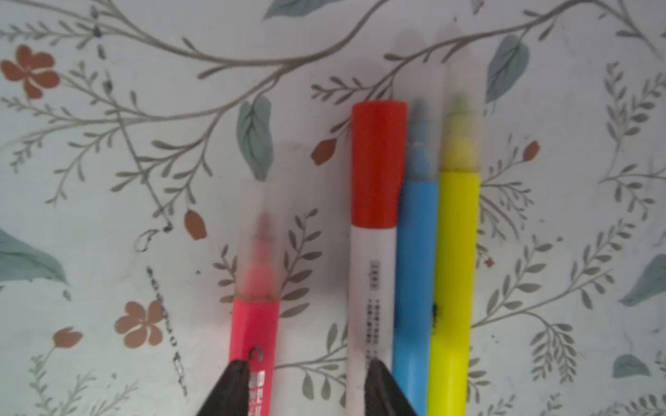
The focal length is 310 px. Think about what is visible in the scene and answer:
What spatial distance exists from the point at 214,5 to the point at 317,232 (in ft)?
0.256

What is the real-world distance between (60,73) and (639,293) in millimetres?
243

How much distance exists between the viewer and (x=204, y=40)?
0.096 meters

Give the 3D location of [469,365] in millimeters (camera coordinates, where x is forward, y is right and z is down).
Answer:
(138, 57, 62)

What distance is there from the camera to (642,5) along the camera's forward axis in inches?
5.32

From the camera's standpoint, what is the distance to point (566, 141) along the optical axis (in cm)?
13.5

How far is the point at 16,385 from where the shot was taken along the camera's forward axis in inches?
3.75

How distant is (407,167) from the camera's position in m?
0.106

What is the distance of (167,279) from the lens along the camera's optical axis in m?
0.103

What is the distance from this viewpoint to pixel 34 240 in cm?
9.1

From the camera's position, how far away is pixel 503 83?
124mm

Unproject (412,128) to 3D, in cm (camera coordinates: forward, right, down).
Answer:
(10.6, 2.6, -2.5)

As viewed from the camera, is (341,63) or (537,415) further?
(537,415)

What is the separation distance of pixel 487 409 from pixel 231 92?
161 mm

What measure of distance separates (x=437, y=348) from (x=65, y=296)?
5.06 inches

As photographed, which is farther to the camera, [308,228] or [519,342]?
[519,342]

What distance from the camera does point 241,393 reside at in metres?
0.083

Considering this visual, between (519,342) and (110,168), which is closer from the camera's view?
(110,168)

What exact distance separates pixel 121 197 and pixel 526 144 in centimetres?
15.0

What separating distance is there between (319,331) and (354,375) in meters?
0.019

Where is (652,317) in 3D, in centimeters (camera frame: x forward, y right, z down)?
(15.9, 14.7, 4.8)
